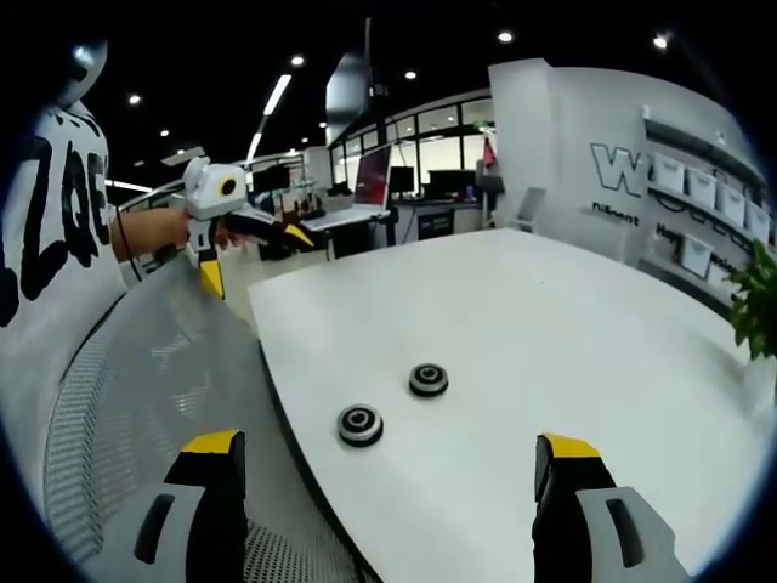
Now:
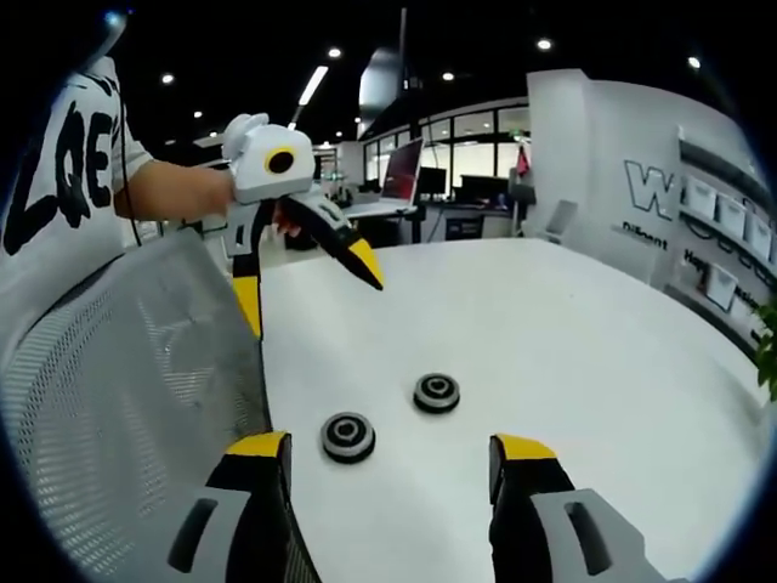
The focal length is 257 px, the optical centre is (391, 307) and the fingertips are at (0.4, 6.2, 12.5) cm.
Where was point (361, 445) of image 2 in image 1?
[371, 430]
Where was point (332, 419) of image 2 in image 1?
[345, 411]
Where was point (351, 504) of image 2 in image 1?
[370, 480]
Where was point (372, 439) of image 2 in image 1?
[380, 424]
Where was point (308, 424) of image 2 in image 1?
[324, 417]
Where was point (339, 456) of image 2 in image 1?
[354, 441]
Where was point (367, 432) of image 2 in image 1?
[375, 419]
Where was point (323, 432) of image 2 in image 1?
[338, 422]
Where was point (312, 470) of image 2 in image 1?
[332, 455]
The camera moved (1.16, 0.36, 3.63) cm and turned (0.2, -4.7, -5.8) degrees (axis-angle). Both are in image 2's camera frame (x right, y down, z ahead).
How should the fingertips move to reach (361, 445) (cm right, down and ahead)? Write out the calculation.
Match in image 1: (371, 430)
Lens distortion: large, but it has little effect on this depth
Without the rotation = (371, 430) rotated by (-0.2, 4.7, 5.8) degrees = (380, 429)
Parallax in x = 380 − 361 = 19 px
Pixels from centre = 380 − 391 = -11 px
Depth = (focal length × move right − pixels from centre × move ahead) / parallax = (257 × 1.16 − (-11) × 3.63) / 19 = (298.12 − (-39.93)) / 19 = 338.05 / 19 = 17.8 cm
Right of the camera ≈ -2.3 cm
Down from the camera ≈ 10.6 cm
From the fingertips = (right, down, depth) − fingertips = (-2.3, 10.6, 17.8) − (0.4, 6.2, 12.5) = (-2.7, 4.4, 5.3) cm
If I closed now, would that point be between the fingertips? no
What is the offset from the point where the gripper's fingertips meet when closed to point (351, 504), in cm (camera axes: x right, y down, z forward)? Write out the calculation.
Match in image 1: (370, 480)
Lens distortion: too large to triangulate
Estimated depth ≈ 14.2 cm
Right of the camera ≈ -2.9 cm
Down from the camera ≈ 14.0 cm
From the fingertips = (right, down, depth) − fingertips = (-2.9, 14.0, 14.2) − (0.4, 6.2, 12.5) = (-3.3, 7.8, 1.7) cm
If I closed now, would that point be between the fingertips? no
